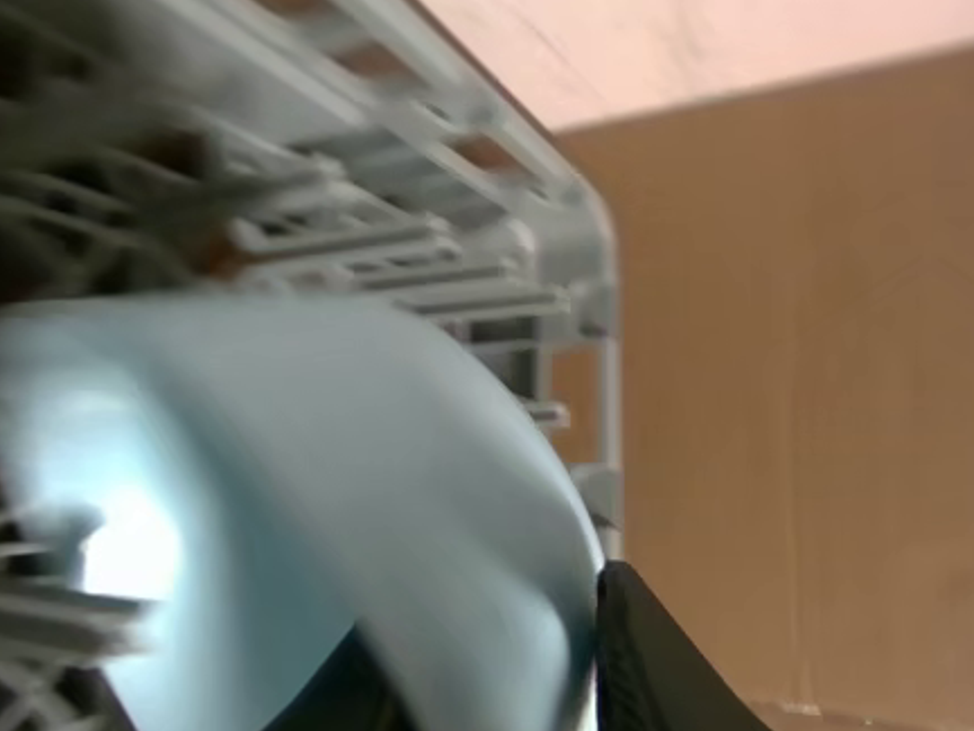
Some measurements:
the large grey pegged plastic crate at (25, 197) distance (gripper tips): 17.9 centimetres
